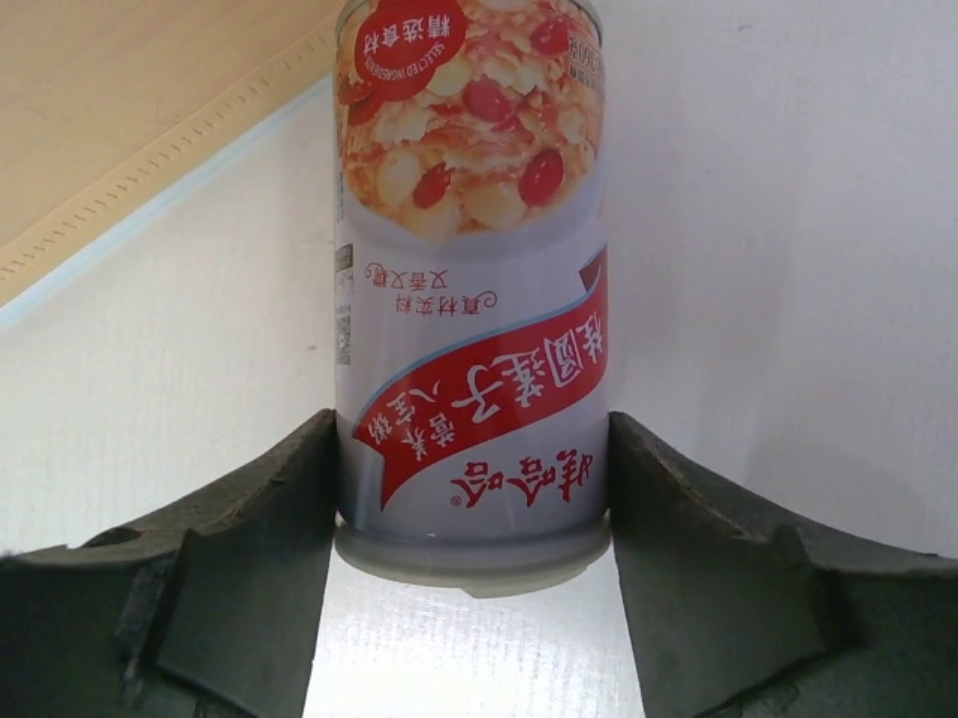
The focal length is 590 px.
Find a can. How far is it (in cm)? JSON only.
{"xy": [470, 100], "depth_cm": 10.5}
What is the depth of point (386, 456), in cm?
11.0
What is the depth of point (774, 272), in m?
0.17
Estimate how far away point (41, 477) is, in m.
0.20
